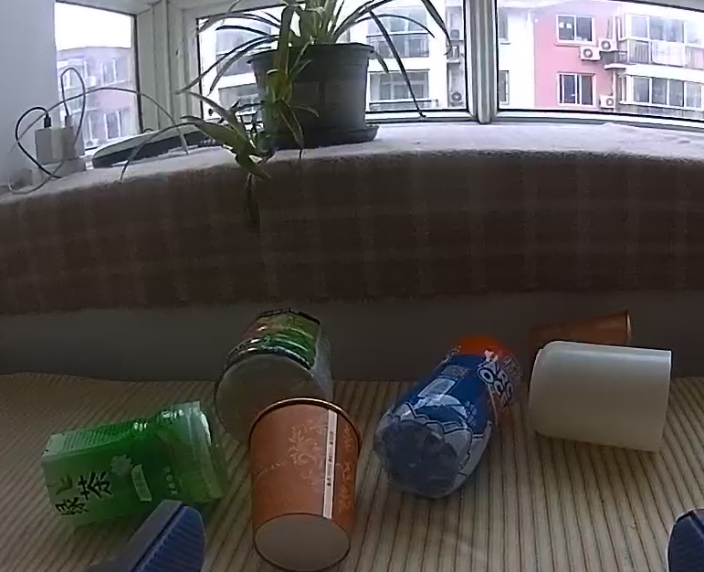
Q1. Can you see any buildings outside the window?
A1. Yes, there are buildings outside.

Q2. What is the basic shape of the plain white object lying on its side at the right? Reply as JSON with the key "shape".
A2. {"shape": "cylinder"}

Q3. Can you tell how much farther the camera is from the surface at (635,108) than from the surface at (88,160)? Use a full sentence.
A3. How much farther the surface at (635,108) is than the surface at (88,160) from the camera: 36.7 cm.

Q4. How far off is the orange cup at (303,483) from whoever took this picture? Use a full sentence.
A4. Looking through the camera, the orange cup at (303,483) is about 28.0 cm away.

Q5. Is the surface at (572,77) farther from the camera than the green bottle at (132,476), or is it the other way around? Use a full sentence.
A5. Of the surface at (572,77) and the green bottle at (132,476), the one farther from the camera is the surface at (572,77).

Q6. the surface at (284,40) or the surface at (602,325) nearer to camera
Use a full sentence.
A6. Between the surface at (602,325) and the surface at (284,40), the nearer to the camera turns out to be the surface at (602,325).

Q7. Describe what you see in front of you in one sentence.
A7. Several bottles and cups lie on a striped, beige surface below a cloth-covered window ledge that holds a potted plant and some cables.

